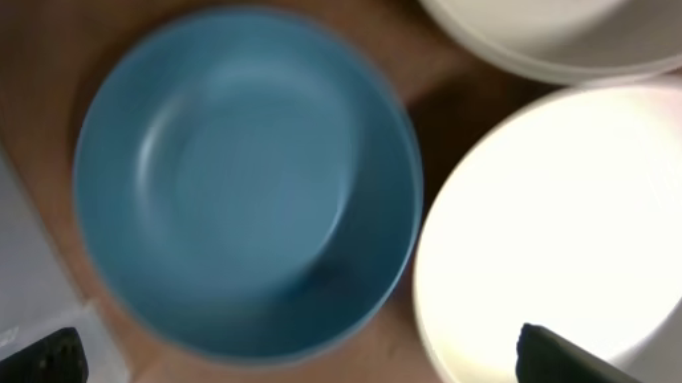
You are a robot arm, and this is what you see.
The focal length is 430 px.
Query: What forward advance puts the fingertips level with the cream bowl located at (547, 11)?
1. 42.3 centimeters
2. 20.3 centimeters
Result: 2.
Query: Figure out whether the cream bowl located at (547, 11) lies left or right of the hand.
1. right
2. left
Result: 1.
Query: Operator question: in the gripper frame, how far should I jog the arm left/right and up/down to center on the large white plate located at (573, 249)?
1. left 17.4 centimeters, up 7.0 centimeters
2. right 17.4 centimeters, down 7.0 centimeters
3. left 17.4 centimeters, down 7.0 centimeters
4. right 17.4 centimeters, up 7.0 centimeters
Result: 2.
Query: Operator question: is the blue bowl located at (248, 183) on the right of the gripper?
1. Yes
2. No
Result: 2.
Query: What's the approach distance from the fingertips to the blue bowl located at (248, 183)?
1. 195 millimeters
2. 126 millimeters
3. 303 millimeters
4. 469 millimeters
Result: 1.
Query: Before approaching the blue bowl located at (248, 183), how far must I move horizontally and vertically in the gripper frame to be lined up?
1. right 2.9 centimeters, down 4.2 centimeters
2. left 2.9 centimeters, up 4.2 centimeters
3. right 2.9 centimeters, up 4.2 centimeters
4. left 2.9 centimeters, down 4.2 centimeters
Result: 4.
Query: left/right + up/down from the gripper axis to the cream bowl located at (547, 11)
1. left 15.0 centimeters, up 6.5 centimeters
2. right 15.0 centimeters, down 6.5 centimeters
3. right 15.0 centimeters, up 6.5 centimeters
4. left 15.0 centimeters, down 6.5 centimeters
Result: 3.
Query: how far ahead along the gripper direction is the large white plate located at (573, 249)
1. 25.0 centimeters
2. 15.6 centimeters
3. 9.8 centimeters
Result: 2.
